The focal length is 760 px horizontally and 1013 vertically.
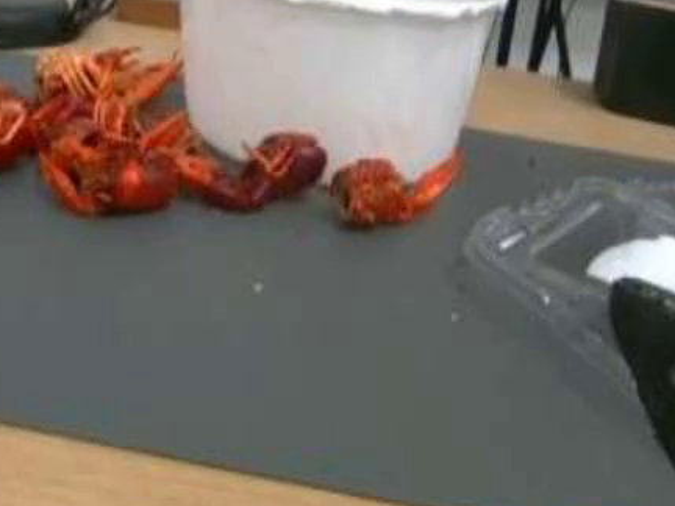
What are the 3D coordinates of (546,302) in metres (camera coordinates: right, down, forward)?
(0.095, 0.018, 0.377)

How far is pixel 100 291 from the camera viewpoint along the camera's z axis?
0.32 meters

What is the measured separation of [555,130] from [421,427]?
410 millimetres

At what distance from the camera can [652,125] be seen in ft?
2.39

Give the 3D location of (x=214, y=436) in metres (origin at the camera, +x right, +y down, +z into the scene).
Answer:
(-0.044, 0.048, 0.262)

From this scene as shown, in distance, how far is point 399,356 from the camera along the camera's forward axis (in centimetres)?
32.4

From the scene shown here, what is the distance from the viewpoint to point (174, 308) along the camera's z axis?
32.3 cm

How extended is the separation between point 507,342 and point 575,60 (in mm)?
2474

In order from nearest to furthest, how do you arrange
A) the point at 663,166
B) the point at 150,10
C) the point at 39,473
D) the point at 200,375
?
1. the point at 39,473
2. the point at 200,375
3. the point at 663,166
4. the point at 150,10

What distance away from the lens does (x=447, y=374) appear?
322 millimetres

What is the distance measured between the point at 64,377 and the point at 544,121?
502 mm

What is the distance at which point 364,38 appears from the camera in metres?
0.42

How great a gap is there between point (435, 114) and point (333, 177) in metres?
0.08

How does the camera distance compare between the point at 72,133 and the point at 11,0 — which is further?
the point at 11,0

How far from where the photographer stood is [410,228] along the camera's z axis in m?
0.43

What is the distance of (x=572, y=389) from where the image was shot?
32.9 centimetres

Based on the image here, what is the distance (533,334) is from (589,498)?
9.2cm

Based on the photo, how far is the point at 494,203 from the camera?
19.31 inches

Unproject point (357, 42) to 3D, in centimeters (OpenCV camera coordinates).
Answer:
(0.8, -8.5, 42.0)

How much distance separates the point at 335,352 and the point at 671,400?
0.702ft

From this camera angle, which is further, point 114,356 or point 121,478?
point 114,356

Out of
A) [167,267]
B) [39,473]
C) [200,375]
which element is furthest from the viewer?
[167,267]

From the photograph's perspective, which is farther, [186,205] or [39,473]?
[186,205]
